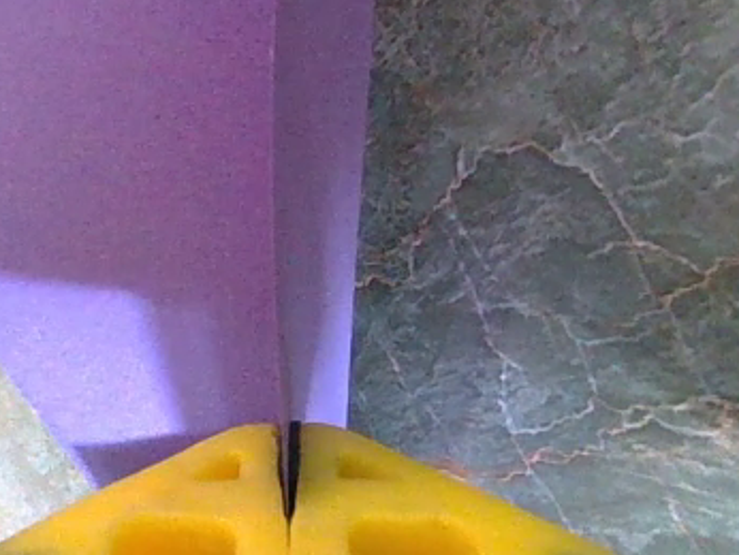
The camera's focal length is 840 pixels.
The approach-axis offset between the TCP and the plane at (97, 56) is 2.3 centimeters.
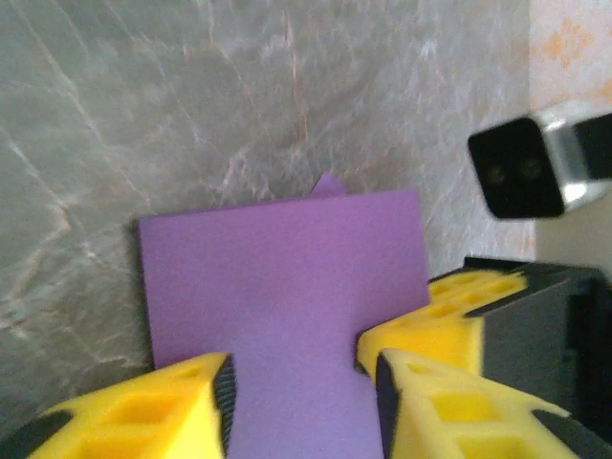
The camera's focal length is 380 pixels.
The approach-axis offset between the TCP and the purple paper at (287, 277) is 2.3 centimeters.
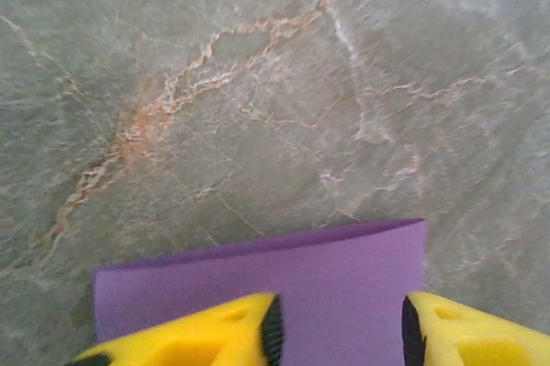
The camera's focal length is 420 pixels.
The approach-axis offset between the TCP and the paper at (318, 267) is 2.9 centimeters.
